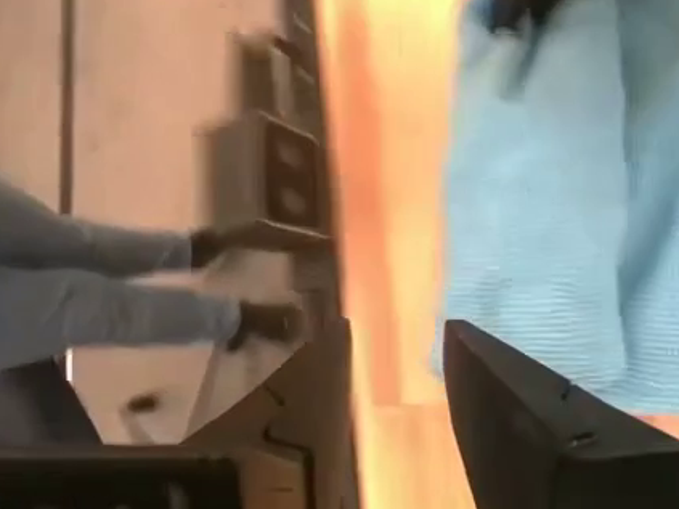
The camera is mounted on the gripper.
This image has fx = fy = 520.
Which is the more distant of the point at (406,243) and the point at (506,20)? point at (406,243)
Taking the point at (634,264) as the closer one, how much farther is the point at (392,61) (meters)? 0.053
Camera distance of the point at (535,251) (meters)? 0.160
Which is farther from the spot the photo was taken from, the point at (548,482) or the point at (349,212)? point at (349,212)
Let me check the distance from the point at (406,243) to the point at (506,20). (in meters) 0.081
